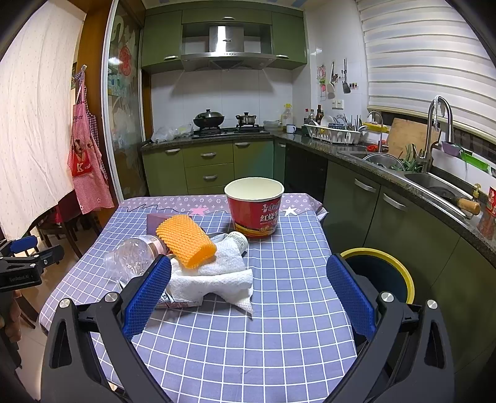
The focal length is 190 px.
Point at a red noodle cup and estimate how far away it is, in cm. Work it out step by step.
Pixel: (254, 211)
Opposite edges: (229, 207), (279, 207)
Apparent size = 279 - 229 = 50 px
Real size ~ 10.9 cm
Distance from the camera = focal length * real size / apparent size = 190 * 10.9 / 50 = 41.4 cm
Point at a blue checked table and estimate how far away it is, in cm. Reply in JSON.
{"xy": [279, 325], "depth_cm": 23.8}
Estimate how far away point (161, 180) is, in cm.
170.3
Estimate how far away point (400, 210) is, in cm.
53.6
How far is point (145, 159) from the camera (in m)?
1.576
